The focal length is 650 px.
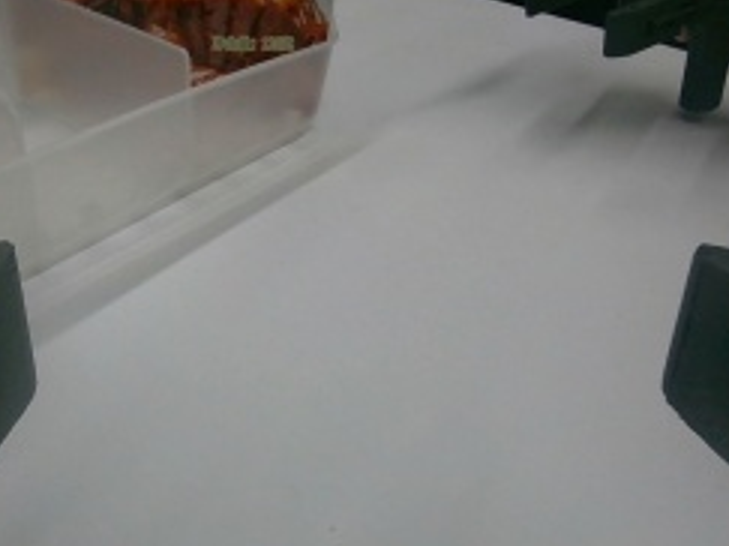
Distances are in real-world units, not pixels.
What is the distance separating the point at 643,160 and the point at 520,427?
0.806 ft

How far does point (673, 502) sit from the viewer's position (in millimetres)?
201

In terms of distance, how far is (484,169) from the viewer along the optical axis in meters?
0.355

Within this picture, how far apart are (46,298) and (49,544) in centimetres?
9.6

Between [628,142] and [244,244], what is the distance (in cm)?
26.6

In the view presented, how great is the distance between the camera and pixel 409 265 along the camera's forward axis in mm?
274

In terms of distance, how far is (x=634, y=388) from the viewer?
0.238m

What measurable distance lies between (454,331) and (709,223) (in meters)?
0.180

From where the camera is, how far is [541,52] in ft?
1.767

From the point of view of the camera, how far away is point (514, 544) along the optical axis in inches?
7.09

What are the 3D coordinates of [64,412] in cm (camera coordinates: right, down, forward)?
(-9.0, 4.2, 18.7)

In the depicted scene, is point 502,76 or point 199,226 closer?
point 199,226

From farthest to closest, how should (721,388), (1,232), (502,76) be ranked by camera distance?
(502,76), (1,232), (721,388)

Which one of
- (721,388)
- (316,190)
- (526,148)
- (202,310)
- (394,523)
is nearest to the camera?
(721,388)

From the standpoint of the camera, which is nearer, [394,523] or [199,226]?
[394,523]

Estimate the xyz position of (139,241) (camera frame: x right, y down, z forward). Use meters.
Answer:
(-0.091, -0.013, 0.256)

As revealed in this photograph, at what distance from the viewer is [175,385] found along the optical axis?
0.664 ft

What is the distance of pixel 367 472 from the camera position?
19.0 cm

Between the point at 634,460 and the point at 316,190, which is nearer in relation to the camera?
the point at 634,460

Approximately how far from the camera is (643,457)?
0.699ft

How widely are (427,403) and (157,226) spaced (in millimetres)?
133

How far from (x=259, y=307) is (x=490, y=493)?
102mm

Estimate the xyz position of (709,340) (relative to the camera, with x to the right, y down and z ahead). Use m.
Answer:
(0.044, 0.009, 0.087)
